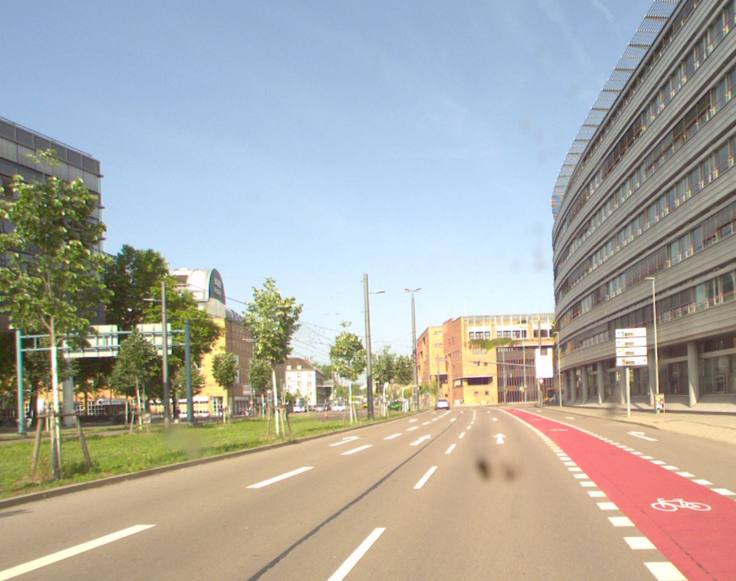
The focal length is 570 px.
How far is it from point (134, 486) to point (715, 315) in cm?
2772

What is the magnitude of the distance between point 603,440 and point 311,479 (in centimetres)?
1043

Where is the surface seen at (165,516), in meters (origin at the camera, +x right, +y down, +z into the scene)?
(-2.61, 2.95, 7.94)

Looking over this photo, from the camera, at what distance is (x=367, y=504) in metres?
7.99

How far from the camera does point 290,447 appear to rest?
18601 millimetres

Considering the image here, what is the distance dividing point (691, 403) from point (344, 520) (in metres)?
30.4

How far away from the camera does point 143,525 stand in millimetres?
7485

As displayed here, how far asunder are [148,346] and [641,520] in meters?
35.7

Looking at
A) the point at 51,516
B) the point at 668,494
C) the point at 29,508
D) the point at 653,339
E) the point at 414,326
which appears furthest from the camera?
the point at 414,326

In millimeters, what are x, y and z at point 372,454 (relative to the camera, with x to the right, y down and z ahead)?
(129, 4335, 15365)

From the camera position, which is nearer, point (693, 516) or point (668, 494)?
point (693, 516)

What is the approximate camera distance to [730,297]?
2936 cm

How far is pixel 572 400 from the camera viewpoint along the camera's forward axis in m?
59.4

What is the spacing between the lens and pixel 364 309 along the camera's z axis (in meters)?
39.1

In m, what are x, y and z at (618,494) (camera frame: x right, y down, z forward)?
(3.66, 2.92, 7.61)

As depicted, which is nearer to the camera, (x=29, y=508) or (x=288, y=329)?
(x=29, y=508)

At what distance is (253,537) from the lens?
6.35 meters

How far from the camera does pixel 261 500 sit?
8859 millimetres

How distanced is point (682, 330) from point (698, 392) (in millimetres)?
3856

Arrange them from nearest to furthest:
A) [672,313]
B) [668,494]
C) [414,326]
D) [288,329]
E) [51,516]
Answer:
[668,494]
[51,516]
[288,329]
[672,313]
[414,326]

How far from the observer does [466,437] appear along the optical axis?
1992 cm

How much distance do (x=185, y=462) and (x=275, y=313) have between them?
32.2ft
